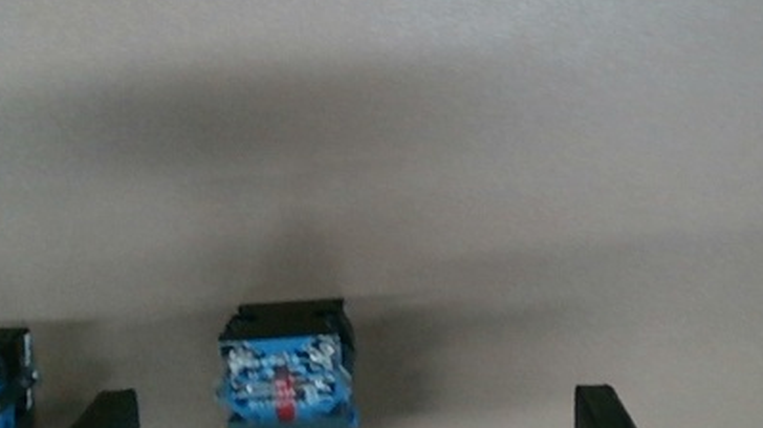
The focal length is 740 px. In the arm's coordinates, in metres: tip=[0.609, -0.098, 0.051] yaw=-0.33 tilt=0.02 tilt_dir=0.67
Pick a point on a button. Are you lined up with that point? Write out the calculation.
Button: pixel (287, 396)
Going straight down, the gripper lands at: (366, 305)
Error right in the picture ≈ -0.021 m
Error up in the picture ≈ -0.016 m
Picture right, in the arm's axes = (cos(yaw), sin(yaw)) = (cos(-0.33), sin(-0.33)) = (0.946, -0.324)
Picture up, in the arm's axes = (-sin(yaw), cos(yaw)) = (0.324, 0.946)
Move = error right * picture right + error up * picture up = -0.021 * (0.946, -0.324) + (-0.016) * (0.324, 0.946) = (-0.025, -0.008) m
New position = tip + move = (0.609, -0.098) + (-0.025, -0.008) = (0.584, -0.106) m
Distance to move = sqrt((-0.025)^2 + (-0.008)^2) = 0.026 m
Lined up (within 0.02 m)? 0.026 >= 0.02, so no
